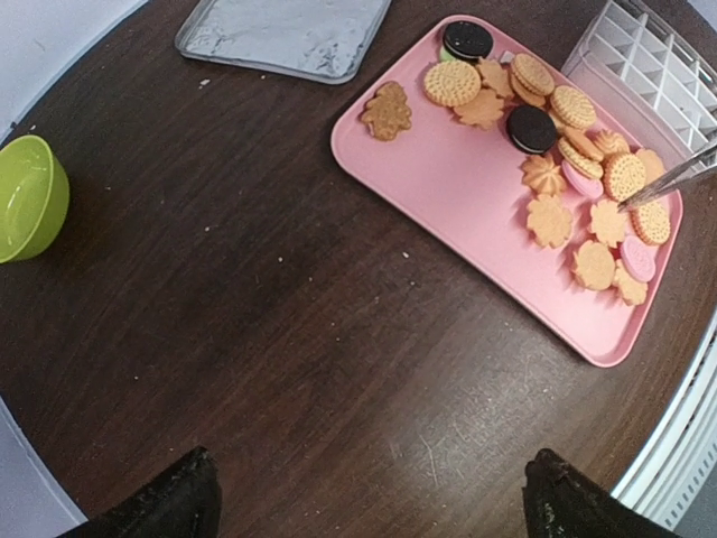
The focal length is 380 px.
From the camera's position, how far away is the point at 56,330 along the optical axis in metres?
0.250

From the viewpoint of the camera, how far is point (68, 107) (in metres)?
0.279

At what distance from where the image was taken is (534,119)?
0.285m

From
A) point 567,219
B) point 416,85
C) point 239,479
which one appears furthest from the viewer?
point 416,85

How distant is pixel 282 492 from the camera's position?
0.247 metres

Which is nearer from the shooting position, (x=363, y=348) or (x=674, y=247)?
(x=363, y=348)

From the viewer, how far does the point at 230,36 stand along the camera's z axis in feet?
0.963

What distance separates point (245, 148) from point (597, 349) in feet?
1.098

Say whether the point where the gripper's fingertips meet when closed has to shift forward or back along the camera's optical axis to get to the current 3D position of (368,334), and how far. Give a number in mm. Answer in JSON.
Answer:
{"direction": "forward", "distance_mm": 175}

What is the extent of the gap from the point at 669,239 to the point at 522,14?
28.5cm

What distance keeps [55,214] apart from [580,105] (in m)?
0.469

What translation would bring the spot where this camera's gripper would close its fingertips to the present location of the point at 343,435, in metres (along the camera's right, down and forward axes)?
(-0.019, 0.058, 0.163)

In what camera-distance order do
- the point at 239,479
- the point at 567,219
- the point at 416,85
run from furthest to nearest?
1. the point at 416,85
2. the point at 567,219
3. the point at 239,479

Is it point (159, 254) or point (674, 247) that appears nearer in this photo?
point (159, 254)

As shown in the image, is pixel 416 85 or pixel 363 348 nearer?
pixel 363 348

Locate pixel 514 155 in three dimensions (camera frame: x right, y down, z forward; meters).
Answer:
(0.124, -0.106, 0.291)

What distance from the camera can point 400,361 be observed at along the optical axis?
0.266 metres

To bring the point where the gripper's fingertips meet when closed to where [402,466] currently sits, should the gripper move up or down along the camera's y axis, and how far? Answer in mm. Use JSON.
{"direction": "down", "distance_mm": 85}

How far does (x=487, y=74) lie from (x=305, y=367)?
0.280 m

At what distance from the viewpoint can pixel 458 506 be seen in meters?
0.253

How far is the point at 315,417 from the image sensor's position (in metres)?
0.257

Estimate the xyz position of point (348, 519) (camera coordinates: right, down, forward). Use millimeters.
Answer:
(-15, 181, 247)

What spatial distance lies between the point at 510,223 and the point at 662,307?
0.185m

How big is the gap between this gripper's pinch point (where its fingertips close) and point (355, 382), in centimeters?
17.1

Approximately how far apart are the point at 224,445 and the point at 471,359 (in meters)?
0.195

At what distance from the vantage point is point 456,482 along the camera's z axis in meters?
0.256

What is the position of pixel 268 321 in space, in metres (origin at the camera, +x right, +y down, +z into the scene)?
(-0.072, 0.029, 0.264)
